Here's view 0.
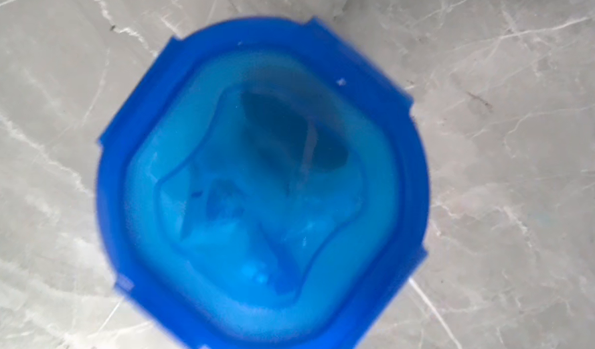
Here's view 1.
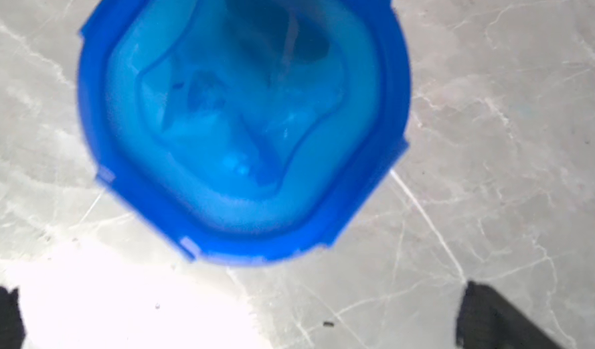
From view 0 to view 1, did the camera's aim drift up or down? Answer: Down
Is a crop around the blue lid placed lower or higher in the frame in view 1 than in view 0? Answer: Higher
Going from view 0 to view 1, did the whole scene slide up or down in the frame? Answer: Up
